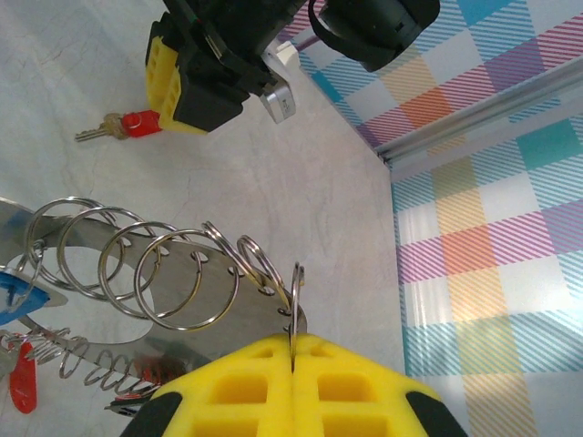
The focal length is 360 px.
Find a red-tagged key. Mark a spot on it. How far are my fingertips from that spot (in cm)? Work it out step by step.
Where the fingertips would meet: pixel (293, 354), depth: about 9.3 cm
Red-tagged key: pixel (23, 377), depth: about 21.3 cm
Forward = object depth - fingertip depth = 21.3 - 9.3 = 12.0 cm
Right of the fingertips: about -16.0 cm
Down from the fingertips: about 6.0 cm
Distance = sqrt(forward^2 + right^2 + down^2) = sqrt(12.0^2 + (-16.0)^2 + 6.0^2) = 20.9 cm
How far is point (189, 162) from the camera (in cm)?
37.0
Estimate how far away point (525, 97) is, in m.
0.718
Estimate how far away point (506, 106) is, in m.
0.736
